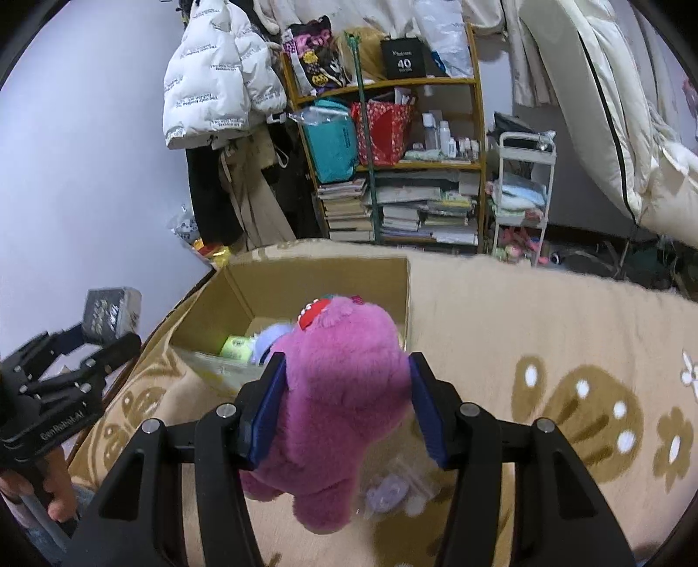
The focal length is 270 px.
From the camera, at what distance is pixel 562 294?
32.4 centimetres

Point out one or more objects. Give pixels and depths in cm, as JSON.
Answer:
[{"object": "pink plush bear", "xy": [340, 393], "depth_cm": 9.3}, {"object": "beige patterned rug", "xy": [545, 349], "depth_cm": 26.7}]

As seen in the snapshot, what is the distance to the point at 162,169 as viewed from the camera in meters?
0.907

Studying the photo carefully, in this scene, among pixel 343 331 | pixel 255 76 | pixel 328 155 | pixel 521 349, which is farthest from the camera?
pixel 328 155

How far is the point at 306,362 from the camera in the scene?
96 millimetres

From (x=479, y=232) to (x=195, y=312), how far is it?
3.375 feet

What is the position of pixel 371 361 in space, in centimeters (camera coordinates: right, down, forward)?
(0.9, 2.6, 9.6)

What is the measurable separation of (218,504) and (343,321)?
0.251ft

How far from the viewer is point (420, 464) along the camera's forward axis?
0.214 meters

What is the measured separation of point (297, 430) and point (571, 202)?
4.747 ft

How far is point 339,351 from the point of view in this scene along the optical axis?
0.314ft

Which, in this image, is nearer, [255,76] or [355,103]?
[255,76]

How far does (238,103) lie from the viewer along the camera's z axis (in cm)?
63.2

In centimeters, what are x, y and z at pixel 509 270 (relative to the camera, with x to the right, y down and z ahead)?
(27.1, -3.2, 39.3)

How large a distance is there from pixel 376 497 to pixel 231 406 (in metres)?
0.205

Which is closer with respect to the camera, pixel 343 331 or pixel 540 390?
pixel 343 331

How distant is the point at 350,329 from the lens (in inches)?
3.97

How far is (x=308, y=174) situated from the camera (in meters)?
1.098
